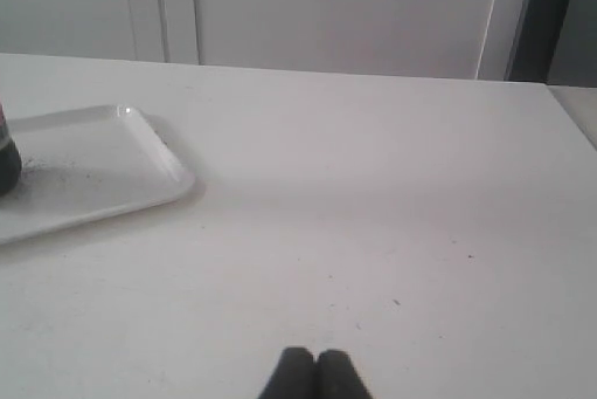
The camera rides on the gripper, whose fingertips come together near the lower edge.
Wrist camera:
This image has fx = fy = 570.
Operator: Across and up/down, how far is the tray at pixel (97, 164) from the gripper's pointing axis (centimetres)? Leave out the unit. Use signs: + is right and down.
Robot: (-18.2, 4.1)
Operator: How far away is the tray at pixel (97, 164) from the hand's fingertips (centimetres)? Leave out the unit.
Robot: 43.3
